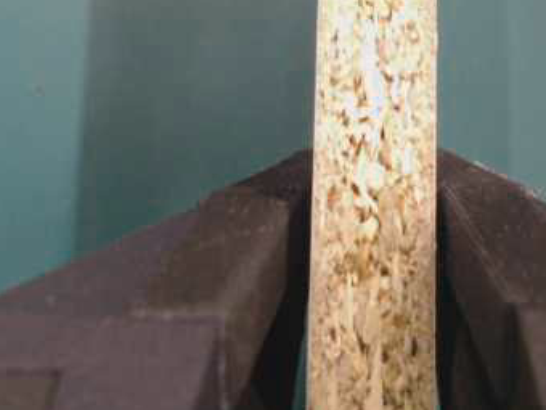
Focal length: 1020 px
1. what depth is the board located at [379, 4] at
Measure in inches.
5.8 inches
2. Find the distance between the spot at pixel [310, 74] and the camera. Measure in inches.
7.0 inches
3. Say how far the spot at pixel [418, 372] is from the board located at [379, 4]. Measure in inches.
2.1 inches
